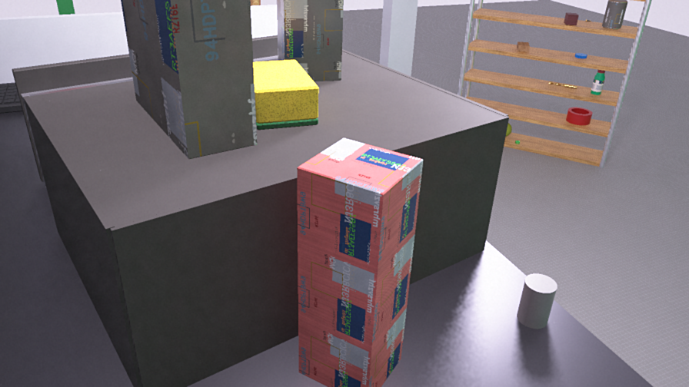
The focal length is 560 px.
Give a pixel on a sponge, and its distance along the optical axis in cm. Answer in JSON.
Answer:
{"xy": [284, 95], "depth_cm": 52.7}

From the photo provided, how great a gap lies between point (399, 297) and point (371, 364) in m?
0.057

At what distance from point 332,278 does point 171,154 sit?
180 mm

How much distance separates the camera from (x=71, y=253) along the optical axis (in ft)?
2.004

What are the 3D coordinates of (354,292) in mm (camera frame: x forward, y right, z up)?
(418, 7, -74)

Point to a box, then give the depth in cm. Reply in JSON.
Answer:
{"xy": [354, 261], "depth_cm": 40.5}

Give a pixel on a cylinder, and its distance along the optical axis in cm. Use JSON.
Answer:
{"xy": [536, 301], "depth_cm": 54.0}

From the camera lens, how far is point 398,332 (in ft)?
1.587

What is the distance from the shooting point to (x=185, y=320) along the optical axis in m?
0.447

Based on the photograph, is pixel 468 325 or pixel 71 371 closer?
pixel 71 371

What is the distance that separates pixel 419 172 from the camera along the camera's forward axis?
0.415 m

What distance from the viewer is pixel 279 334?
1.704 feet

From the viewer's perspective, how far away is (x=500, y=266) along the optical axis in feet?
2.118

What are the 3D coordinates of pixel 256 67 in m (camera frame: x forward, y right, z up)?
(0.581, -0.091, 0.131)

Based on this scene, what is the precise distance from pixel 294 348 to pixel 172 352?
0.116 metres

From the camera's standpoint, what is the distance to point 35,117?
0.548m

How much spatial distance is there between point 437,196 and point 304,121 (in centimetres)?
15.6

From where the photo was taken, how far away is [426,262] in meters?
0.611

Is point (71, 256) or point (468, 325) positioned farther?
point (71, 256)

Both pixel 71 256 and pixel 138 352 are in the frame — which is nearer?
pixel 138 352
